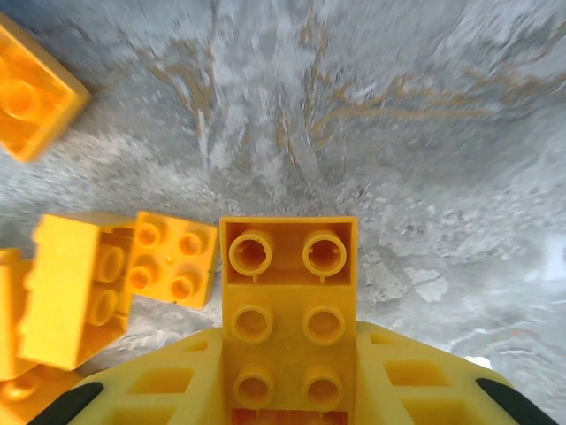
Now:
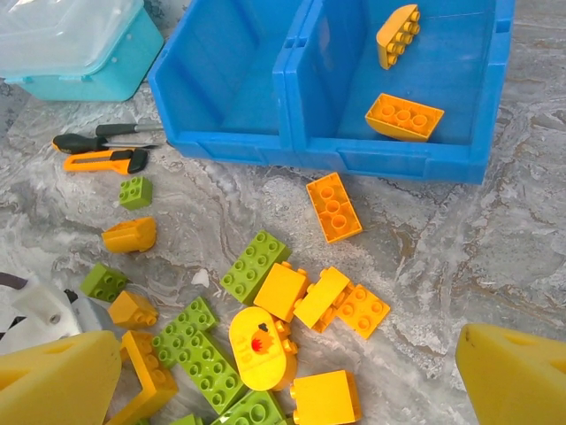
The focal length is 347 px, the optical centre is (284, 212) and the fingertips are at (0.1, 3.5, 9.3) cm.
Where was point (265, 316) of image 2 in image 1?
out of view
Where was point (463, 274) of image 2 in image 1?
[318, 93]
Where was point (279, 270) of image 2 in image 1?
out of view
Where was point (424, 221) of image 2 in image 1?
[207, 19]
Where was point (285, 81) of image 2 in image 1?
out of view
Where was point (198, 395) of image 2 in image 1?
out of view
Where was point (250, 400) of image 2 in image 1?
out of view
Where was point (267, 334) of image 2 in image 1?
out of view
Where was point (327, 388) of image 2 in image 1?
out of view
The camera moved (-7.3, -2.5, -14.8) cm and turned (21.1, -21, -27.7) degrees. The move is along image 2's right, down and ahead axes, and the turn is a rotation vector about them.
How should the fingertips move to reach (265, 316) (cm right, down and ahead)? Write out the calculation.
Match in image 1: out of view, so can't triangulate
Depth by eye ≈ 27.4 cm
Right of the camera = (x − centre x) × depth / focal length = (265 − 284) × 27.4 / 347 = -1.5 cm
Down from the camera = (y − centre y) × depth / focal length = (316 − 212) × 27.4 / 347 = 8.2 cm
Offset = (right, down, depth) − fingertips = (-1.5, 8.2, 27.4) − (0.1, 3.5, 9.3) = (-1.6, 4.7, 18.1) cm
Would the fingertips close on that exact spot? no
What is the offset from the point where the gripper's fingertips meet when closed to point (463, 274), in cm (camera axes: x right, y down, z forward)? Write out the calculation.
Match in image 1: (318, 93)
Lens distortion: small, but the shift is too small to rely on once the turn is undone
Depth by eye ≈ 26.7 cm
Right of the camera ≈ 14.0 cm
Down from the camera ≈ 4.8 cm
Offset = (right, down, depth) − fingertips = (14.0, 4.8, 26.7) − (0.1, 3.5, 9.3) = (13.9, 1.3, 17.4) cm
Would the fingertips close on that exact spot? no
